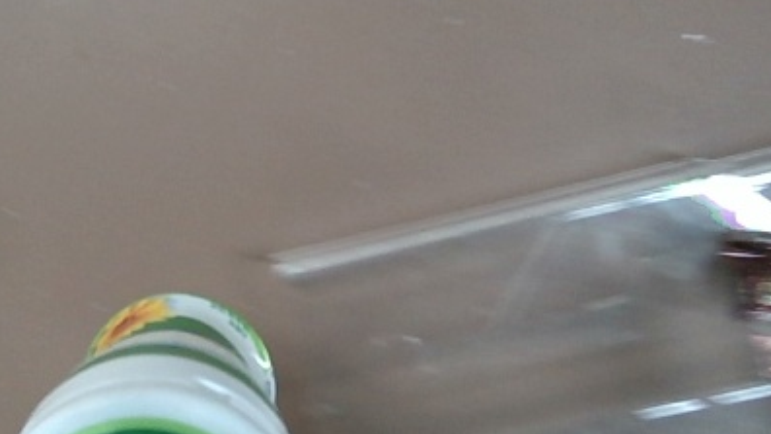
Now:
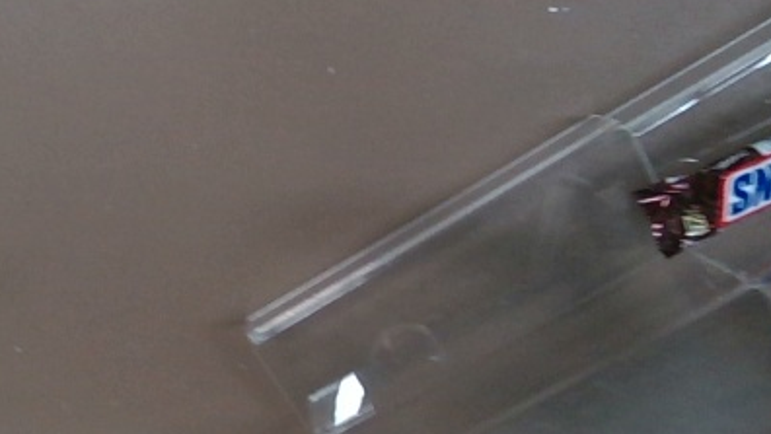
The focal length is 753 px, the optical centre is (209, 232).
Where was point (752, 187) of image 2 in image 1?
out of view
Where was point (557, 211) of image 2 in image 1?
[627, 244]
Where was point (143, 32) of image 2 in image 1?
out of view
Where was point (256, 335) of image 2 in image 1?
[282, 274]
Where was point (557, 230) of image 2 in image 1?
[620, 264]
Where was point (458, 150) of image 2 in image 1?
[551, 148]
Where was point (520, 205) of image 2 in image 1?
[593, 226]
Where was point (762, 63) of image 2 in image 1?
out of view
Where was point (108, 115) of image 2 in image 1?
out of view
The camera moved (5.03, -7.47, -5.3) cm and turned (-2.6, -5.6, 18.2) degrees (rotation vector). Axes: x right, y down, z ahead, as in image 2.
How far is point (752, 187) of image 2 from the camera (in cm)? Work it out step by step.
In image 1: out of view, so can't triangulate
Depth ≈ 37.1 cm
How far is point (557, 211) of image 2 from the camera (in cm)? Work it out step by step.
In image 1: (627, 244)
Lens distortion: small
With the camera's turn undone = (627, 244) rotated by (2.6, 5.6, -18.2) degrees = (706, 58)
Disparity in y = 58 - 211 = -153 px
Pixels from centre = 58 - 232 = -174 px
Depth = (focal length · move down - pixels from centre · move ahead) / disparity = (753 · (-7.47) - (-174) · (-5.3)) / (-153) = (-5624.91 - 922.2) / (-153) = -6547.11 / (-153) = 42.8 cm
